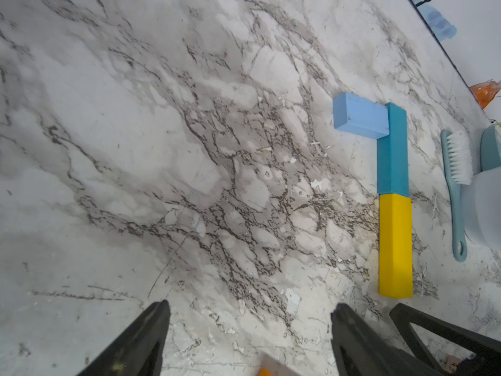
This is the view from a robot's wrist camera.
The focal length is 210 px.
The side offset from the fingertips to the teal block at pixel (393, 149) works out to 14.6 cm right.
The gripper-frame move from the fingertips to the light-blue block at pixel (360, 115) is 10.4 cm right, 5.8 cm up and 14.1 cm forward.
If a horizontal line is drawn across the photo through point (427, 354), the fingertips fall above it.
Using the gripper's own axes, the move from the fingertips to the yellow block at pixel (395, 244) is 13.8 cm right, 4.1 cm down and 9.2 cm forward.
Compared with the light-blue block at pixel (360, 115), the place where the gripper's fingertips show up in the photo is lower.
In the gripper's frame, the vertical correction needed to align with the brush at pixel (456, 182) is 2.8 cm down.
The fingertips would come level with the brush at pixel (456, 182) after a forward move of 19.2 cm.
